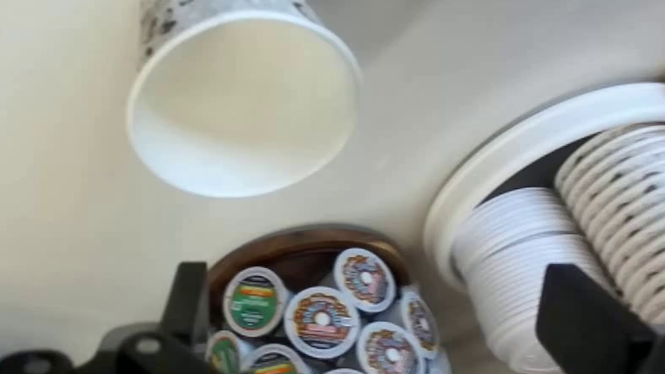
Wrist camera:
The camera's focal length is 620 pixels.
For the paper cup at 241,105 and the point at 334,328, which is farther from the camera? point at 334,328
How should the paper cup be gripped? Gently, to avoid crushing it.
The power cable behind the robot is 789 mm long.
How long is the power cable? The power cable is 789 mm long.
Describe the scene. A paper cup with a printed outside is on a light surface, with its open end facing the camera. Below it is a brown wooden container of coffee pods with colourful lids. On the right, a round white-rimmed holder contains stacks of white lids and patterned cups, and black gripper parts show at the bottom of the view.
What's the difference between how far the point at 662,191 is and how far the point at 271,111 is from the camera (meters)? Just the number. 0.150
